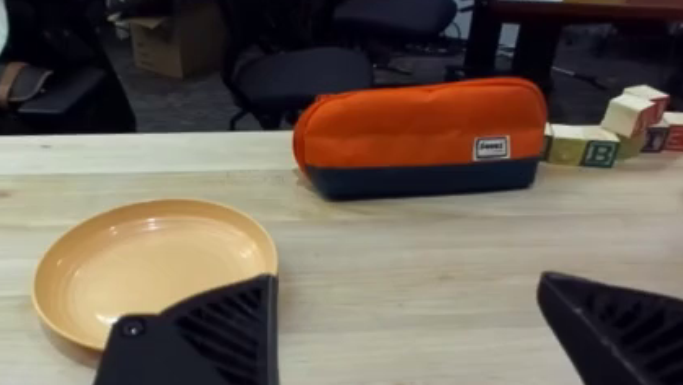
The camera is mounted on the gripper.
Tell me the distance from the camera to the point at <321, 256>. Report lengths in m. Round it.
The depth is 0.5 m.

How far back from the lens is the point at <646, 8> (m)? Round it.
The point at <646, 8> sits about 1.6 m away.

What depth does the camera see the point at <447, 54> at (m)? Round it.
2.9 m.

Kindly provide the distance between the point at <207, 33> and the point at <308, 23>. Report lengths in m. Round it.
Approximately 0.9 m.

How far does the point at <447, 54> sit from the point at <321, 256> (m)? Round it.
Just about 2.5 m.

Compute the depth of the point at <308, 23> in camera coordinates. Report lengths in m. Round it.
Maybe 2.2 m.

